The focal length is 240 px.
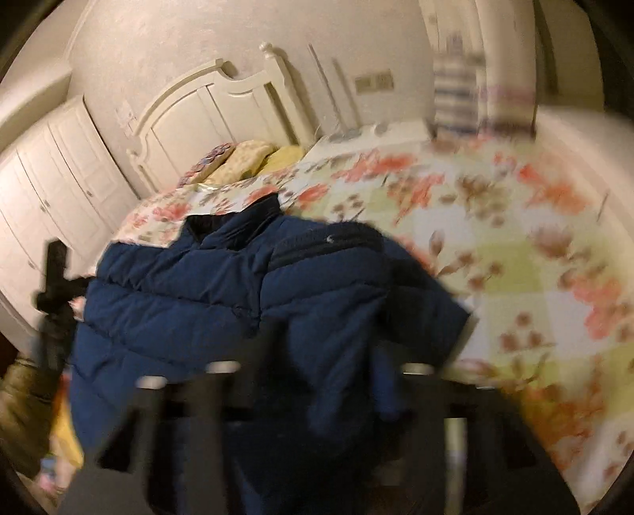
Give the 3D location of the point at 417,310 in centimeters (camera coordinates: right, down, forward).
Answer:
(6.0, 2.9, 13.9)

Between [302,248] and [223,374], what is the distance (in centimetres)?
9.0

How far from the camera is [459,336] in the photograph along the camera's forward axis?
134 millimetres

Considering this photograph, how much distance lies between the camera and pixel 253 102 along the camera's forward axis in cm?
98.0

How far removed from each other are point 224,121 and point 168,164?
2.162ft

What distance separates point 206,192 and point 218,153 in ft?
1.853

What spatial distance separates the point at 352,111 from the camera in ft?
3.120

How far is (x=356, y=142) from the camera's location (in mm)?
857

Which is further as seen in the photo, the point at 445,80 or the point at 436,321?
the point at 445,80

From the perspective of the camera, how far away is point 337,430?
0.092 meters

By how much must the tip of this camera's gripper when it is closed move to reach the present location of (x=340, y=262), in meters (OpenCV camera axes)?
(0.010, -0.037, 0.004)

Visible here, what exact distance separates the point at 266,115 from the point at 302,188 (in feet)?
3.010

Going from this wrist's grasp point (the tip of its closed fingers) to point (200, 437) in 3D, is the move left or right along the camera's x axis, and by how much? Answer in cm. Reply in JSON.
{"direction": "left", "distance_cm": 3.1}

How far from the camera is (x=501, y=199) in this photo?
20.9 centimetres

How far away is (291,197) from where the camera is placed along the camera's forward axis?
36.8 centimetres

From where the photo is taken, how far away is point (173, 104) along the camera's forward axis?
1.039 m

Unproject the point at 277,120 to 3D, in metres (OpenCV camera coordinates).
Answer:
(-0.202, -0.695, 1.034)

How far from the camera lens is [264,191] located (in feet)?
1.416

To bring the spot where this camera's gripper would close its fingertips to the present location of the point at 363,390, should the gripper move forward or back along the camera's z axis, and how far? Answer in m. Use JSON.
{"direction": "back", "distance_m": 0.028}

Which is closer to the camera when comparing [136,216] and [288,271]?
[288,271]

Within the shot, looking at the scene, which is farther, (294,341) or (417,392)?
(294,341)

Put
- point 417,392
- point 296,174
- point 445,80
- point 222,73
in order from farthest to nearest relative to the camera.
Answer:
point 222,73
point 445,80
point 296,174
point 417,392

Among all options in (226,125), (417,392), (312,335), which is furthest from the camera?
(226,125)

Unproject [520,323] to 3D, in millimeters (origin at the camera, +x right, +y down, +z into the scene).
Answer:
(141, 42, 124)

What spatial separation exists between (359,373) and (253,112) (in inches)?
50.16

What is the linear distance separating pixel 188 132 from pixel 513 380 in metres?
1.666

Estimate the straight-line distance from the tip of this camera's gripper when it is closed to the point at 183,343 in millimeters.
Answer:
101
